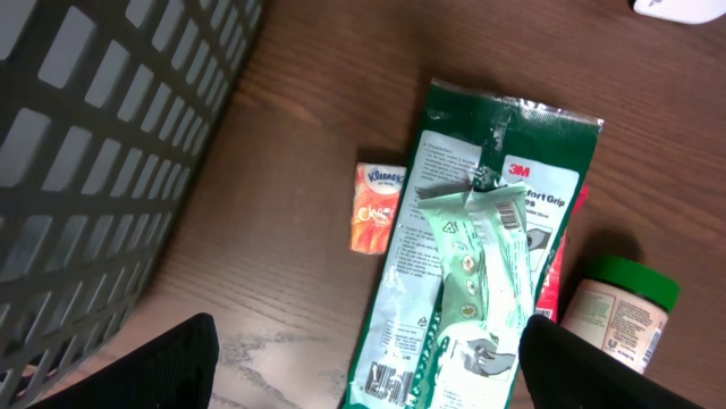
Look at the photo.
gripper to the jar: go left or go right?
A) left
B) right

B

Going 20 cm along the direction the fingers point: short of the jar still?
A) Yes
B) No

B

